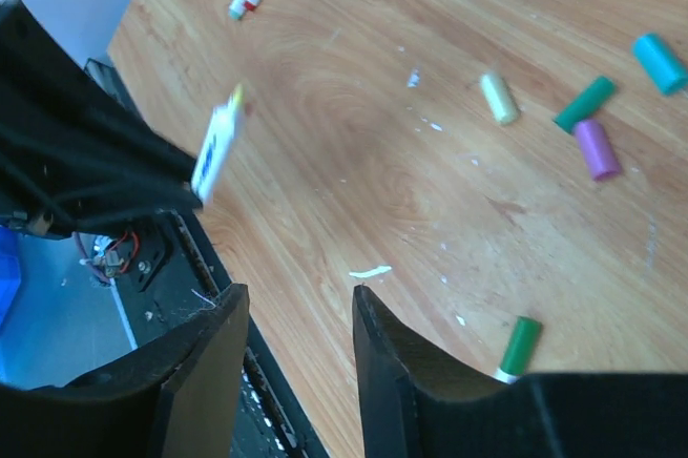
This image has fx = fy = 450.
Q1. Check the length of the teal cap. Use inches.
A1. 1.3

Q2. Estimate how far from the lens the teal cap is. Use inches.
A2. 8.4

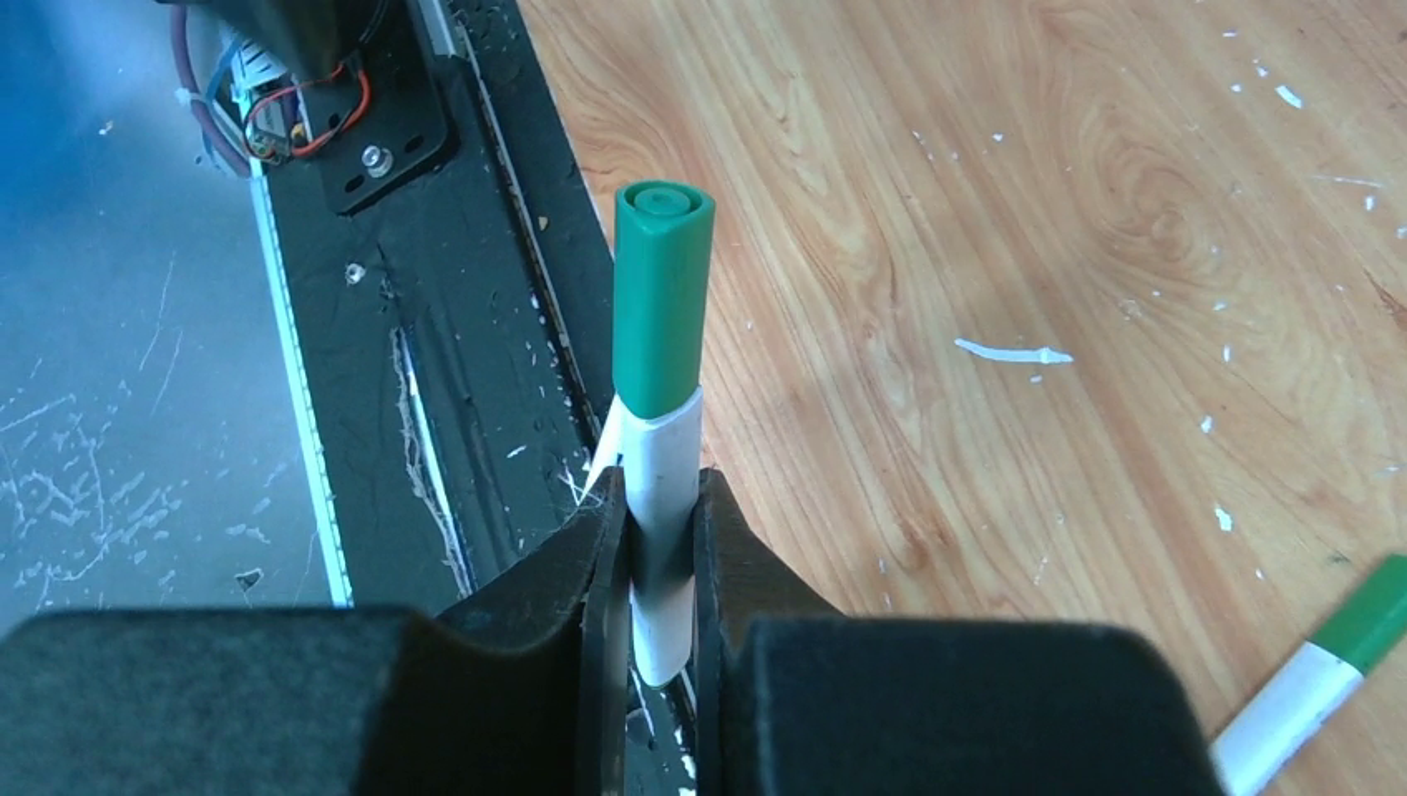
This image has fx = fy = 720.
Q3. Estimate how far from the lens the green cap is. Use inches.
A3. 3.5

